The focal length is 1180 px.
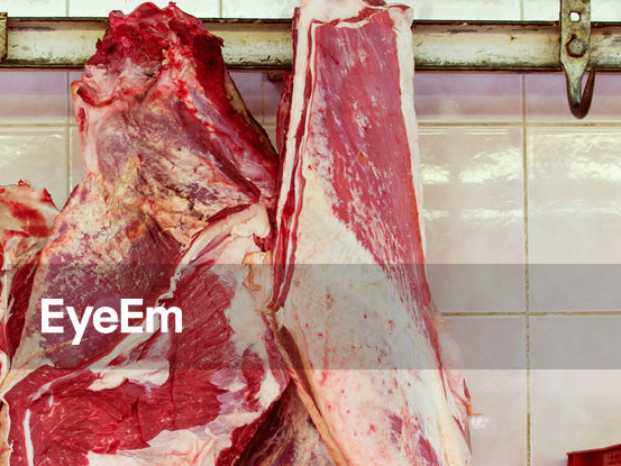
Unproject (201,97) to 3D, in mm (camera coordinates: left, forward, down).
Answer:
(213, 2320, -264)

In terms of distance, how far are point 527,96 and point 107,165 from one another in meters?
1.10

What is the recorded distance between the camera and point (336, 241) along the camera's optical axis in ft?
6.89

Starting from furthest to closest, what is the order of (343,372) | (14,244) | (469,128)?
(469,128) > (14,244) > (343,372)

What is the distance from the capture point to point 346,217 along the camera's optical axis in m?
2.13

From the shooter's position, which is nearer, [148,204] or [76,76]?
[148,204]

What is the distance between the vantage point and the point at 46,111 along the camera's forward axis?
2746mm

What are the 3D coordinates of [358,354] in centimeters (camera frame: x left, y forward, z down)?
(-8, 203, 21)

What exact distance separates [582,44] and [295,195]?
0.83m

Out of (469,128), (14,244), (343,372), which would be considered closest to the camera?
(343,372)

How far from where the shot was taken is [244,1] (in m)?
2.84

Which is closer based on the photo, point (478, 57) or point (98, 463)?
point (98, 463)

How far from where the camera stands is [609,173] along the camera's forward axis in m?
2.92

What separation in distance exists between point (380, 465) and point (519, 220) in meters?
1.02

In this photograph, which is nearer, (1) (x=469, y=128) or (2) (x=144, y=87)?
(2) (x=144, y=87)

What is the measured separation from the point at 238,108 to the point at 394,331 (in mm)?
616

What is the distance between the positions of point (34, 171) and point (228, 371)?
92 cm

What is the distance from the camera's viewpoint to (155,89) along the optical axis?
7.55 ft

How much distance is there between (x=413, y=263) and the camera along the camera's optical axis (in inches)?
87.3

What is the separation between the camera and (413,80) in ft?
8.85

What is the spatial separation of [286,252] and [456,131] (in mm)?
917

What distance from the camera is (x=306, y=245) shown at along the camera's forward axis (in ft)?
6.87

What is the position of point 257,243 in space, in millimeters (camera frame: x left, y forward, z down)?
(98, 2181, 19)
